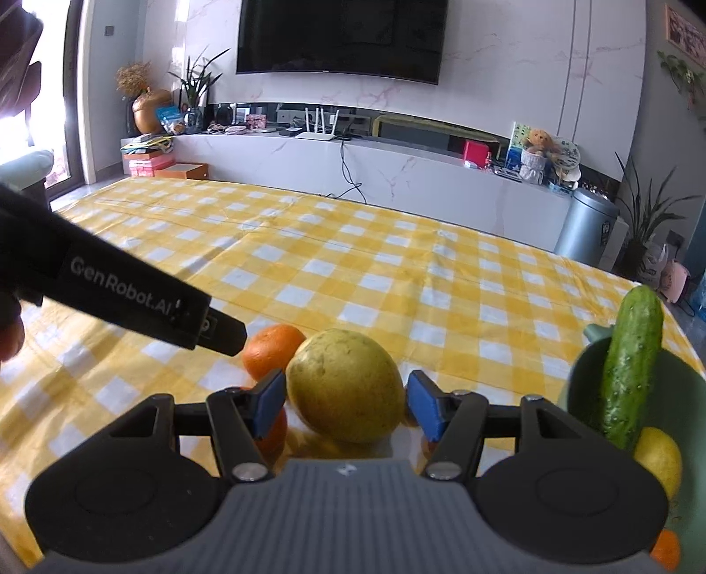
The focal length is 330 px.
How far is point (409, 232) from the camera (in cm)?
45.2
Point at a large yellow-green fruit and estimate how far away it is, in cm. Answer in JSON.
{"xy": [347, 389], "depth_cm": 15.5}
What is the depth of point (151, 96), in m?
1.70
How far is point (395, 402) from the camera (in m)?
0.17
